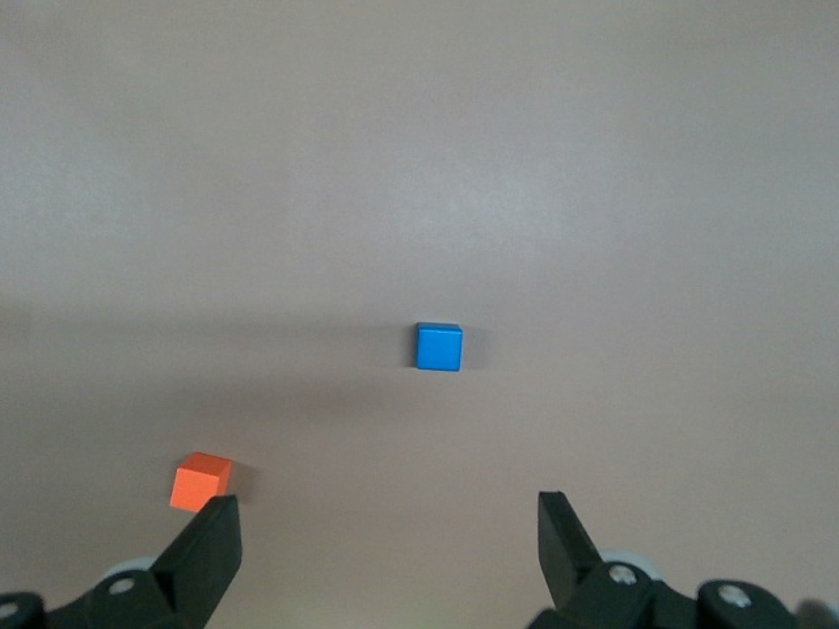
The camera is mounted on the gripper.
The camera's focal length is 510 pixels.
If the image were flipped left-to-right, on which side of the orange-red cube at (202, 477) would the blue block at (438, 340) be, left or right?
left
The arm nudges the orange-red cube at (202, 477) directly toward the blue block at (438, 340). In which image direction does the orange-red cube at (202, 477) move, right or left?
right
